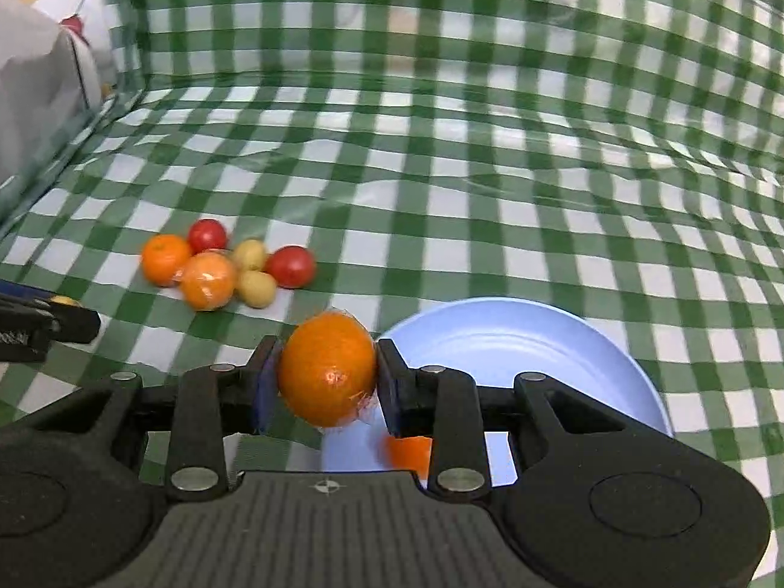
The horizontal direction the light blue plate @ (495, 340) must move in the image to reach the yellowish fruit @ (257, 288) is left.
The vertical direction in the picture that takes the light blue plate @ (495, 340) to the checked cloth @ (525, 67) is up.
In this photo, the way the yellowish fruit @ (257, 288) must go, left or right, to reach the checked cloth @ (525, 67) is right.
